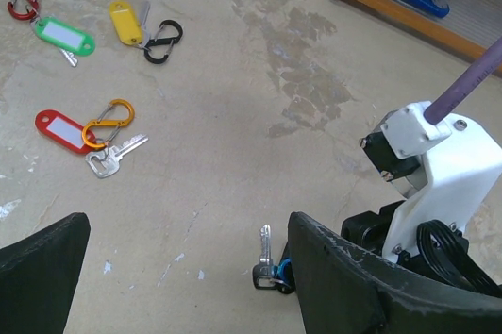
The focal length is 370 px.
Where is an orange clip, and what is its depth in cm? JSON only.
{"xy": [109, 123], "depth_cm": 29.4}
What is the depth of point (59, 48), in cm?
30.5
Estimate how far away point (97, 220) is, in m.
0.27
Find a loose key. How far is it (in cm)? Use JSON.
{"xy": [116, 158], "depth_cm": 29.1}
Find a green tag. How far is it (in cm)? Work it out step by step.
Location: (64, 35)
Edge pixels: (36, 23), (93, 49)
Size in the image = √((93 − 36)² + (49 − 23)²) = 63 px
Physical size ≈ 5.0 cm
Depth = focal length × physical size / size in the image = 370 × 5.0 / 63 = 29.4 cm
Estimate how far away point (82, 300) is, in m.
0.26
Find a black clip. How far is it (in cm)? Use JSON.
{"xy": [161, 41], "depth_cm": 33.3}
